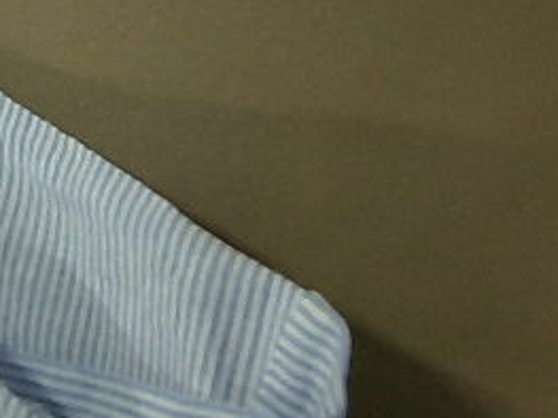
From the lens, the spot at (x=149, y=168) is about 0.205 m away.
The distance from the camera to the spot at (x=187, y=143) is 0.204 m.
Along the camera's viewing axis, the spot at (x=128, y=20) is 0.205 m out.
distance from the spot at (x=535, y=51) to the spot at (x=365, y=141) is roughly 0.036 m
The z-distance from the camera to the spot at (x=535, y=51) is 0.193 m.
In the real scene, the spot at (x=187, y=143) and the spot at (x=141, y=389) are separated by 0.051 m, point to point.
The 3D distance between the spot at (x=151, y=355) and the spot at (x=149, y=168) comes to 0.039 m.
